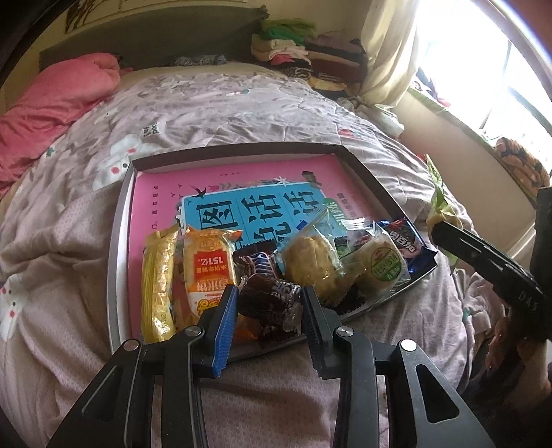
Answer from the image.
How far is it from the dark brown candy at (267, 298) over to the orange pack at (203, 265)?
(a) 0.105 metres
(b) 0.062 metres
(b)

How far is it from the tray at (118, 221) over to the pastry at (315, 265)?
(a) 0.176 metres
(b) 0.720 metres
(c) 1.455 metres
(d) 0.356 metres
(a)

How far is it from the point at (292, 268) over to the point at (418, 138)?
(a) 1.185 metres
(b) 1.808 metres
(b)

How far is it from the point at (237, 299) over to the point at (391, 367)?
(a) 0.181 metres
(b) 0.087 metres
(b)

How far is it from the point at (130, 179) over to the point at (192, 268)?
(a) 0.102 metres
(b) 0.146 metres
(b)

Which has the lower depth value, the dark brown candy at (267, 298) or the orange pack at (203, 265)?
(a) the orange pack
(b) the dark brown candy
(b)

